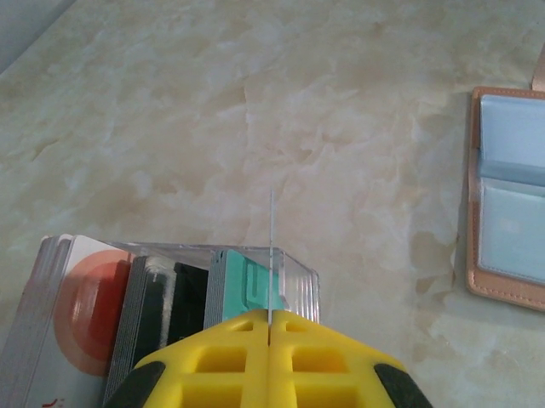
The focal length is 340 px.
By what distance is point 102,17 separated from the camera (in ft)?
1.191

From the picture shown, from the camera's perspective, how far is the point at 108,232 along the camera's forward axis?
0.234 m

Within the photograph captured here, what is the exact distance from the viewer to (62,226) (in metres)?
0.242

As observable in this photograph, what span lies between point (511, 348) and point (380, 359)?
0.505ft

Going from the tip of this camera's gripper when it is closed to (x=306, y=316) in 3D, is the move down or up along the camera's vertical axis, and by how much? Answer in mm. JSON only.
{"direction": "down", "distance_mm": 26}

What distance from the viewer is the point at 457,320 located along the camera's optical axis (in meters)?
0.180

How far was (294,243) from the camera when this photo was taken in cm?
21.3

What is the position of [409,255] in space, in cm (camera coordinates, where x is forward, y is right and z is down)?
(20.0, 8.5, 2.9)

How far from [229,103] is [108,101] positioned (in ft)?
0.370

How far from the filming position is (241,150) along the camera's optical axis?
253 millimetres

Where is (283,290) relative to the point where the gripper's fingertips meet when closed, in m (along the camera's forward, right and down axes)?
(0.071, 0.007, 0.007)

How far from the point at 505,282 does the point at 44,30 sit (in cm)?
49.3

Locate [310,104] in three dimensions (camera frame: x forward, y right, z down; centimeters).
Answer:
(26.5, 3.5, -8.2)

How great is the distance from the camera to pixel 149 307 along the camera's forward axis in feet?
0.473

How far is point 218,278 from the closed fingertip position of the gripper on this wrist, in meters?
0.061

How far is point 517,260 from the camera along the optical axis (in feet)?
0.597

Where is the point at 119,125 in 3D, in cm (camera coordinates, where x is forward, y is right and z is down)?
(28.2, -12.4, -6.9)

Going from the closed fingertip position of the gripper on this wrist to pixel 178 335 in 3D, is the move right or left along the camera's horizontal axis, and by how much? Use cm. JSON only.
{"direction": "left", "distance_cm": 4.0}

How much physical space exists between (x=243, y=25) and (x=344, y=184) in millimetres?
201

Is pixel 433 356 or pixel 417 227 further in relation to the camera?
pixel 417 227

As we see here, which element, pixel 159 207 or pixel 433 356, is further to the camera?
pixel 159 207

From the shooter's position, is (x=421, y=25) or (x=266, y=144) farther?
(x=421, y=25)

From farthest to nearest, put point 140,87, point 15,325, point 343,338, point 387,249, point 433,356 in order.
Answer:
point 140,87 > point 387,249 > point 433,356 > point 15,325 > point 343,338

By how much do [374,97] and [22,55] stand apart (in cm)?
36.0

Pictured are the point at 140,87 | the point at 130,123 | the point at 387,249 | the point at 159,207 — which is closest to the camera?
the point at 387,249

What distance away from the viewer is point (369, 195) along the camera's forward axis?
222 mm
